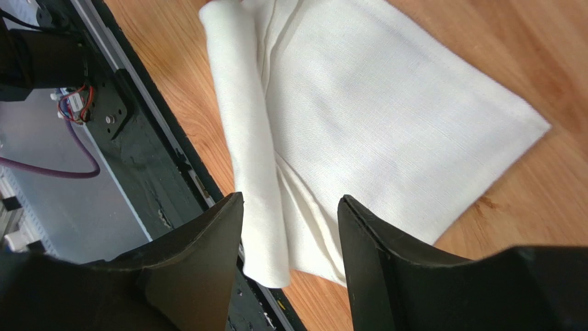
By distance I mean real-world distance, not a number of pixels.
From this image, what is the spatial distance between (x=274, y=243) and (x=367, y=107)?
5.68 inches

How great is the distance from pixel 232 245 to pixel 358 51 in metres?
0.15

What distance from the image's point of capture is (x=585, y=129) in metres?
0.16

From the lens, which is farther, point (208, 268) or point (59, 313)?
point (208, 268)

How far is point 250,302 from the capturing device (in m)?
0.33

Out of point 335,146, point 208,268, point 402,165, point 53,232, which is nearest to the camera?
point 208,268

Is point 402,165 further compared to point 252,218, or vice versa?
point 252,218

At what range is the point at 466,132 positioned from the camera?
0.18 meters

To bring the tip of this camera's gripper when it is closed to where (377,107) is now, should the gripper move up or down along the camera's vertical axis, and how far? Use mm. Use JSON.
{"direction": "up", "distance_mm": 57}

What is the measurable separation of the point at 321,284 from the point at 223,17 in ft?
0.81

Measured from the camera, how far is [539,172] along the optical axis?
171 mm

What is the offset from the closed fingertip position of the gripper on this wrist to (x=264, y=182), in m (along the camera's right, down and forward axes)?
(-0.022, -0.002, 0.111)

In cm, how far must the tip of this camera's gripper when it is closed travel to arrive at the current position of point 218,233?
5.4

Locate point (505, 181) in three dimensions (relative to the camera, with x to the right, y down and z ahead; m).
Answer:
(0.132, 0.010, 0.180)

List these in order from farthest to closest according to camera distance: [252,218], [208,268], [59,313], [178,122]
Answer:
[178,122]
[252,218]
[208,268]
[59,313]

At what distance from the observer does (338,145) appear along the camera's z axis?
0.758 ft

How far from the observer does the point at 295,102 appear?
9.49 inches

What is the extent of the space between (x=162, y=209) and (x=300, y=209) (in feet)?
0.65

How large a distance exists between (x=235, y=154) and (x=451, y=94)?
16.9 cm

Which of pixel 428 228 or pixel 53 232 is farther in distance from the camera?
pixel 53 232

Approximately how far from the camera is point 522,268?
3.3 centimetres

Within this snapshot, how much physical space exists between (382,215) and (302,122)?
3.83 inches

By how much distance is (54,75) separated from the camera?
32.9 cm

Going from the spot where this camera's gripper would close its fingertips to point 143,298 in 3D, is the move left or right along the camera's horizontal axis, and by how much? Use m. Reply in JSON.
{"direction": "left", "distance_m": 0.026}

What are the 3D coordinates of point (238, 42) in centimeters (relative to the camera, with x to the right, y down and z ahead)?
(-4.3, -10.1, 24.4)

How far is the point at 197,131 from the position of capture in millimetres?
308

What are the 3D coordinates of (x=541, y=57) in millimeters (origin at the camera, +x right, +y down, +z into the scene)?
(135, -57, 157)
